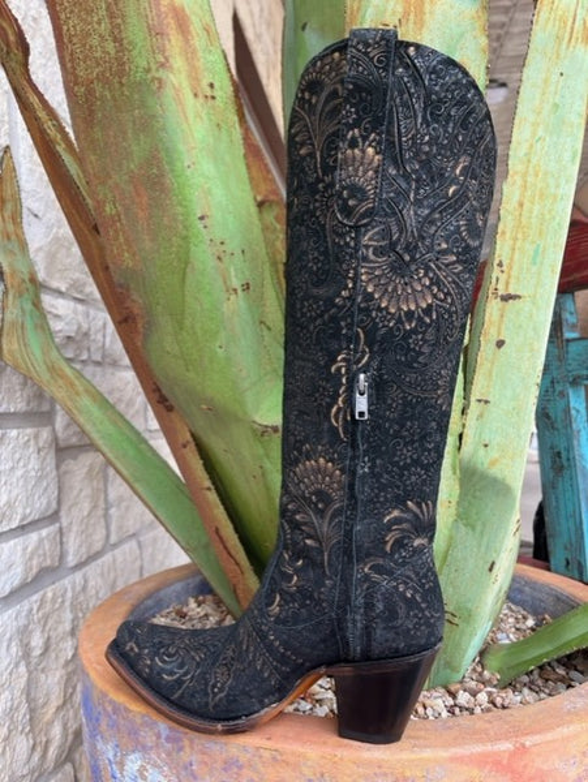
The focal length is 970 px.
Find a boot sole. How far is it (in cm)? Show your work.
Pixel: (353, 691)
Edges: (132, 688), (419, 694)
Apparent size = √((419 - 132)² + (694 - 688)²) = 287 px
Physical size ≈ 20.4 cm
Depth = focal length · physical size / apparent size = 970 · 20.4 / 287 = 68.9 cm
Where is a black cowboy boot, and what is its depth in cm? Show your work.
Pixel: (353, 400)
Edges: (275, 713), (421, 46)
Apparent size = √((421 - 275)² + (713 - 46)²) = 683 px
Physical size ≈ 47.9 cm
Depth = focal length · physical size / apparent size = 970 · 47.9 / 683 = 68.0 cm
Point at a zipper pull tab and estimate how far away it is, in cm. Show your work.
Pixel: (360, 398)
Edges: (360, 420), (361, 372)
Apparent size = √((361 - 360)² + (420 - 372)²) = 48 px
Physical size ≈ 3.3 cm
Depth = focal length · physical size / apparent size = 970 · 3.3 / 48 = 66.7 cm
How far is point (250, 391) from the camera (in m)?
0.816
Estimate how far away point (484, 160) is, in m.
0.683
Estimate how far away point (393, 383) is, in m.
0.670
